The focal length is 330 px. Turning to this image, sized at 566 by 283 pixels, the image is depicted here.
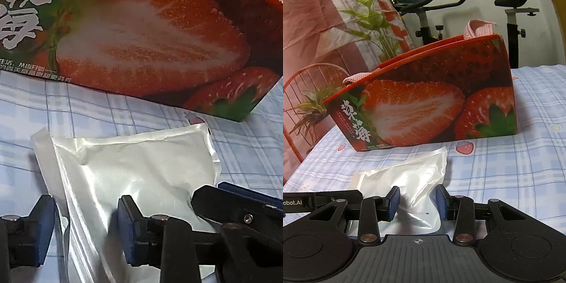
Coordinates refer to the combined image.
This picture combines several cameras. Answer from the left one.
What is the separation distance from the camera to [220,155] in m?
0.28

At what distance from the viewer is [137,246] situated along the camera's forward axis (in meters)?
0.11

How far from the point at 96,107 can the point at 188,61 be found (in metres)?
0.08

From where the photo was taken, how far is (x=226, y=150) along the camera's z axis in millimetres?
291

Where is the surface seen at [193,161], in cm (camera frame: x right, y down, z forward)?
(3.4, 1.3, 21.5)

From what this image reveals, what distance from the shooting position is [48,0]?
0.18 m

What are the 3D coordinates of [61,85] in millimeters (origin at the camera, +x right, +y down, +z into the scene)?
(-58, -41, 235)

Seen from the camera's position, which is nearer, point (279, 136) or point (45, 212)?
point (45, 212)

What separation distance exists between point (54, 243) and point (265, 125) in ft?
0.94

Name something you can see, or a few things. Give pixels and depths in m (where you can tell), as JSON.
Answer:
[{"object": "clear pouch", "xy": [135, 175]}, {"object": "strawberry box", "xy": [113, 15], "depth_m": 0.202}]

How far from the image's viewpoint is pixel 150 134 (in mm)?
213

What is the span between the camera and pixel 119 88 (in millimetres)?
256

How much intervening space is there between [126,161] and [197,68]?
11.1 centimetres

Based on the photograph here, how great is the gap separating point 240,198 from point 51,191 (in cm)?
10.5

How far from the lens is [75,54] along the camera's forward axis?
0.22 meters

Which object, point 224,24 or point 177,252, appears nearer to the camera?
point 177,252

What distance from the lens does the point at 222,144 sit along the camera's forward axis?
29.3 centimetres

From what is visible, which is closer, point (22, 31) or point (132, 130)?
point (22, 31)
